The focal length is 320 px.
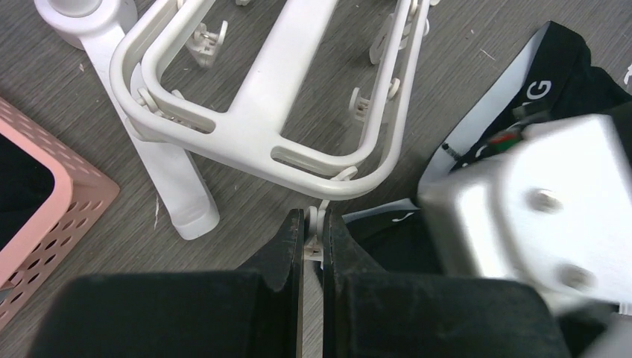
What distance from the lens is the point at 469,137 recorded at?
277 mm

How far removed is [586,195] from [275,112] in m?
0.109

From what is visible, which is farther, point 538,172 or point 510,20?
point 510,20

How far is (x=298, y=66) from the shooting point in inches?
5.82

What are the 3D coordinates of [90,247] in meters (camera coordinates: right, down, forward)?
(-0.163, 0.048, 0.231)

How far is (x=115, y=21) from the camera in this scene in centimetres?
22.4

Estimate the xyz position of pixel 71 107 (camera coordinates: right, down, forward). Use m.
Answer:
(-0.181, -0.054, 0.236)

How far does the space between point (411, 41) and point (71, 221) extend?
0.228 m

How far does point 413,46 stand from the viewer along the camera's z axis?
0.544 ft

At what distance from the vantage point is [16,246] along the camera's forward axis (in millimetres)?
154

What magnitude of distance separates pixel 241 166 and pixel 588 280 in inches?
4.65

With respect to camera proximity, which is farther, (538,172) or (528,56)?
(528,56)

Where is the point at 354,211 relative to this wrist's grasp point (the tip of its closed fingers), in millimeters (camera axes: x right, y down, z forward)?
(34, 7, 111)

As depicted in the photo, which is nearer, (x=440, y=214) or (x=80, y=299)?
(x=80, y=299)

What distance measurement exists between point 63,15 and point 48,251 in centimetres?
15.6

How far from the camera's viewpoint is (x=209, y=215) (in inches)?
8.70

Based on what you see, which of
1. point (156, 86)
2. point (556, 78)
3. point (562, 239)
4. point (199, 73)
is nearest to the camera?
point (562, 239)

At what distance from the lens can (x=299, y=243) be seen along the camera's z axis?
0.331 feet

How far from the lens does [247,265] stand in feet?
0.278

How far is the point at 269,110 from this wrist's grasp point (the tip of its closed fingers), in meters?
0.052

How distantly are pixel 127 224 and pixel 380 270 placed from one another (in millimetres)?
219

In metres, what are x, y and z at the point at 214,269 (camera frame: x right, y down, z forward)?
(-0.077, 0.067, 0.242)

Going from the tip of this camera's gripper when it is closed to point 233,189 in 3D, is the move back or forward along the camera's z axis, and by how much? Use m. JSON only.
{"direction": "forward", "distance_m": 0.100}

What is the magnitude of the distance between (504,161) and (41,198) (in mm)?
250

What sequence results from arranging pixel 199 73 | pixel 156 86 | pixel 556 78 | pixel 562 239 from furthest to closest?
pixel 556 78, pixel 199 73, pixel 156 86, pixel 562 239

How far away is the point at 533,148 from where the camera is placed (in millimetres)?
78

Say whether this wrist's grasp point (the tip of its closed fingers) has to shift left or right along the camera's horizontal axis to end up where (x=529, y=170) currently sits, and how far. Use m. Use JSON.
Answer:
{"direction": "right", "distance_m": 0.054}
